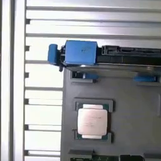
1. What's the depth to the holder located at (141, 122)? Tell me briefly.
It's about 36.4 cm away.
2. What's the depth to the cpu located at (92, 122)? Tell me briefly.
It's about 35.2 cm away.
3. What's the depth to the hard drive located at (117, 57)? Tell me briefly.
It's about 21.4 cm away.
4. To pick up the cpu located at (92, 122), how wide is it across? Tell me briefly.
About 4.3 cm, judging by the image.
